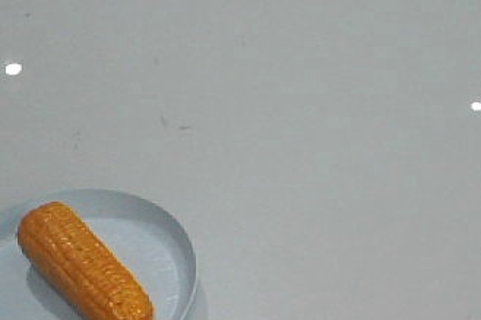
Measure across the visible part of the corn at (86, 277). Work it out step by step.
Physical size ≈ 4.1 cm
Edge pixels: (65, 297), (112, 254)
Size in pixels = √((112 - 65)² + (297 - 254)²) = 64 px
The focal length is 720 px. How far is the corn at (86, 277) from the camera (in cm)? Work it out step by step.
Distance from the camera = focal length × physical size / size in pixels = 720 × 4.1 / 64 = 46.1 cm
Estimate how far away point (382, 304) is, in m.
0.504
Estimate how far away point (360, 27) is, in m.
0.730
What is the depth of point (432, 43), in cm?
70.9
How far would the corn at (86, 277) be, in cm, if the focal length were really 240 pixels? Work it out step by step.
Distance from the camera = focal length × physical size / size in pixels = 240 × 4.1 / 64 = 15.4 cm
